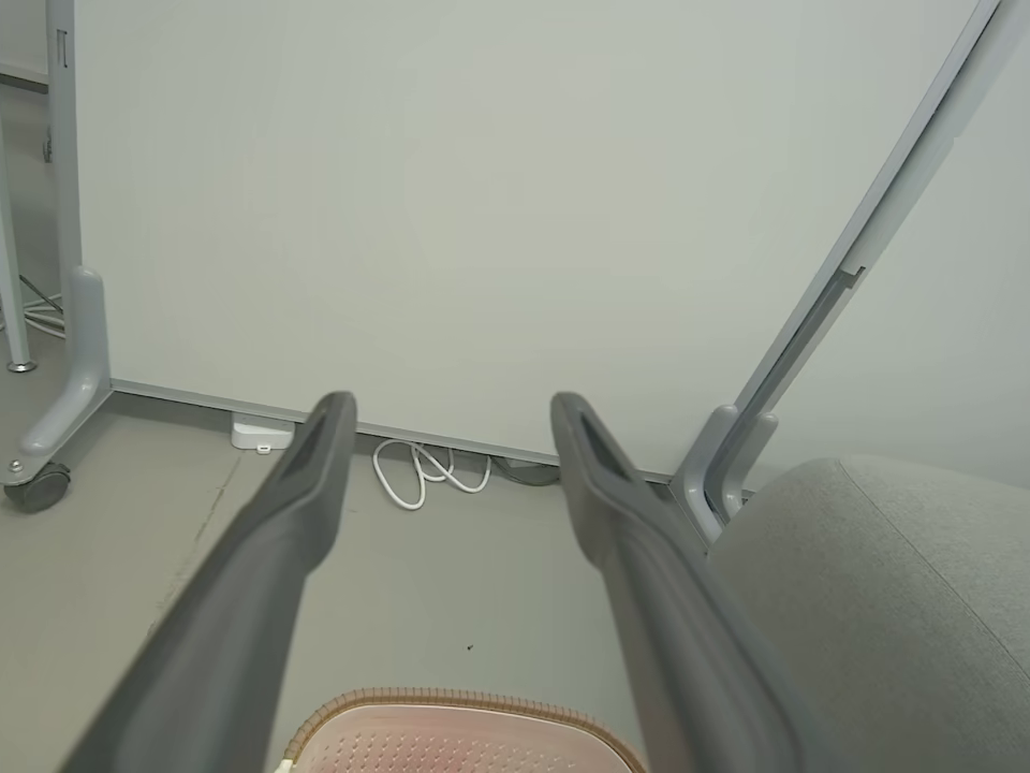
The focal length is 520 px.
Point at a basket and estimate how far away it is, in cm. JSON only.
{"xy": [452, 701], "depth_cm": 41.2}
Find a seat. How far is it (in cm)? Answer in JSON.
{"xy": [945, 601], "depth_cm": 41.5}
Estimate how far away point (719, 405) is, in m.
0.839
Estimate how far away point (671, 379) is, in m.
0.804
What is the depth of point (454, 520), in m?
0.788
